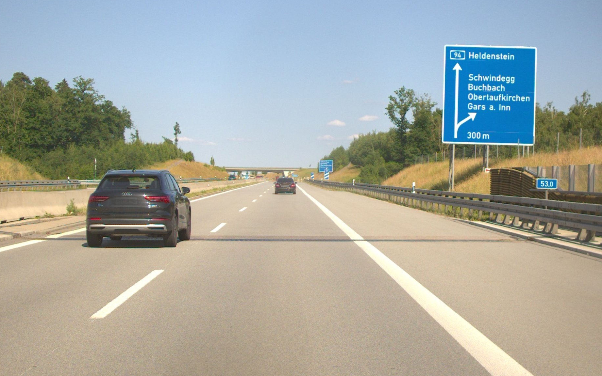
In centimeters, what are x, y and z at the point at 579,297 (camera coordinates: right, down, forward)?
(349, 136, 1406)

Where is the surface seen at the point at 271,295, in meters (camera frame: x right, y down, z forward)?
(-0.36, 1.34, 14.00)

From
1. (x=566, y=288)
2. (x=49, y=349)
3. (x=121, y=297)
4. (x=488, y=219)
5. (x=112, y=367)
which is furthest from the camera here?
(x=488, y=219)

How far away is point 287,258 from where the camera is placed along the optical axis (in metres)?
20.1

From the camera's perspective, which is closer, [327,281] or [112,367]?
[112,367]

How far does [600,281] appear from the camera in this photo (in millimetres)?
16114

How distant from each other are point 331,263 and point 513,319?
7501 mm

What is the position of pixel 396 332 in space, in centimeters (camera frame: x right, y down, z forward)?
(92, 139, 1081)

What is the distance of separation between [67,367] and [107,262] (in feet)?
32.8

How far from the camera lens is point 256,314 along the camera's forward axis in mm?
12171

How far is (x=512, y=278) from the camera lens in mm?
16480

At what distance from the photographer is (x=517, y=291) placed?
14.7 m

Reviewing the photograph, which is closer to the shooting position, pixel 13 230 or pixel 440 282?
pixel 440 282

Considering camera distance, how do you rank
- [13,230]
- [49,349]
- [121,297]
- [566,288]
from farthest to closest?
1. [13,230]
2. [566,288]
3. [121,297]
4. [49,349]

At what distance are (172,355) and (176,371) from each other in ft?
2.71

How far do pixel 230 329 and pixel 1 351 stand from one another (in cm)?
235

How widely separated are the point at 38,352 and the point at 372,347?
289 cm

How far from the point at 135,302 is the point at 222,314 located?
4.75 feet

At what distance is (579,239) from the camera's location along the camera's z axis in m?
25.3

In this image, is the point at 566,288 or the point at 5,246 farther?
the point at 5,246

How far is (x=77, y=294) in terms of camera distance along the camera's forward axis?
1393 centimetres

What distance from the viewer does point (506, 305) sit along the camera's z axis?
13.1 m

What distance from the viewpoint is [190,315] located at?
12056mm
